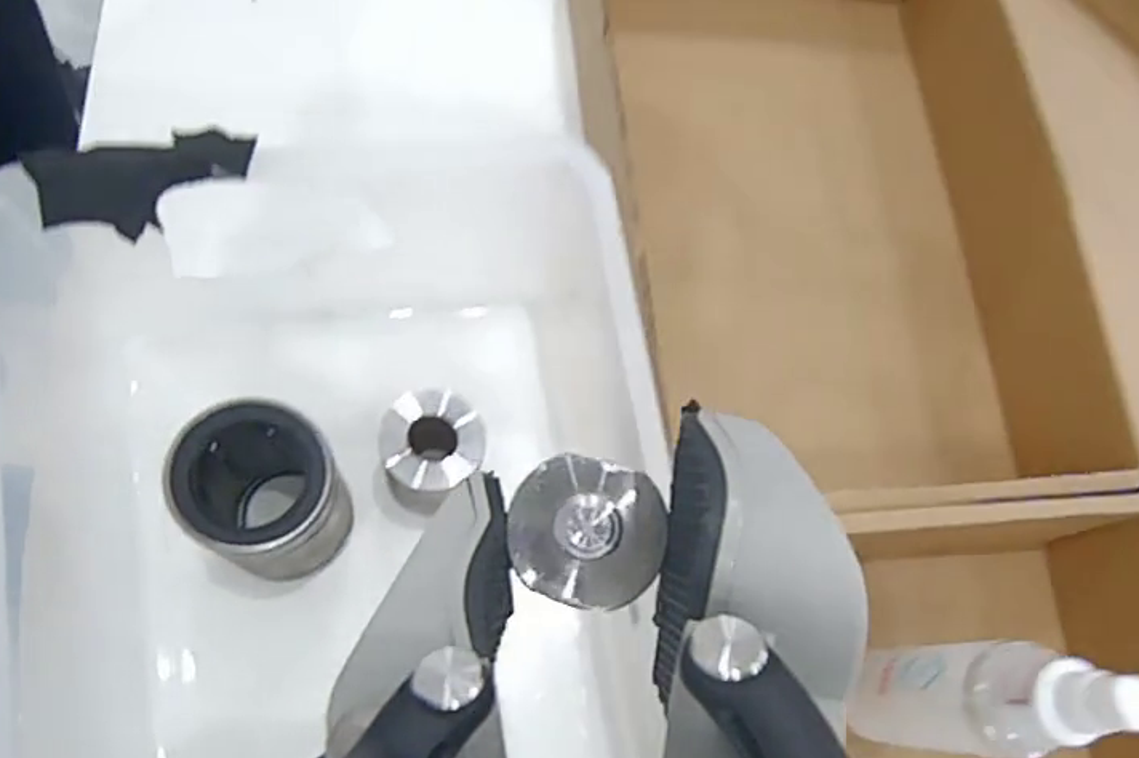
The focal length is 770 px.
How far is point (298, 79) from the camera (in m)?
0.354
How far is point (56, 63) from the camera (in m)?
0.594
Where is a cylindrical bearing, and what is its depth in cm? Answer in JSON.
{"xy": [253, 488], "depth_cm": 29.4}
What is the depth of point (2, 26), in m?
0.527
